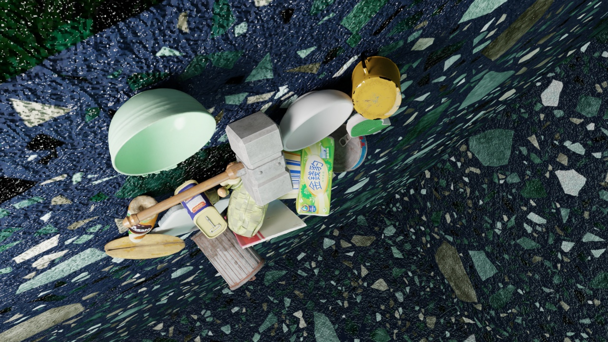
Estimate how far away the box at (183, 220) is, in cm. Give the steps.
Edge pixels: (151, 232), (228, 199)
Physical span across the line of sight ≈ 22.3 cm
Apparent span = √((228 - 151)² + (232 - 199)²) = 84 px
Focal length ≈ 440 px
Distance from the camera = focal length × physical span / apparent span = 440 × 22.3 / 84 = 116.8 cm
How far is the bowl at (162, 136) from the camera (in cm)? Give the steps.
Edge pixels: (108, 130), (215, 130)
Physical span across the line of sight ≈ 15.1 cm
Apparent span = 215 - 108 = 107 px
Distance from the camera = focal length × physical span / apparent span = 440 × 15.1 / 107 = 62.1 cm
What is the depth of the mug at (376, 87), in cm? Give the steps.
Edge pixels: (376, 55), (376, 119)
Physical span across the line of sight ≈ 12.7 cm
Apparent span = 119 - 55 = 64 px
Distance from the camera = focal length × physical span / apparent span = 440 × 12.7 / 64 = 87.3 cm
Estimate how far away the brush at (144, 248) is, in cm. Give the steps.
Edge pixels: (104, 251), (185, 243)
Physical span across the line of sight ≈ 19.8 cm
Apparent span = √((185 - 104)² + (251 - 243)²) = 81 px
Distance from the camera = focal length × physical span / apparent span = 440 × 19.8 / 81 = 107.6 cm
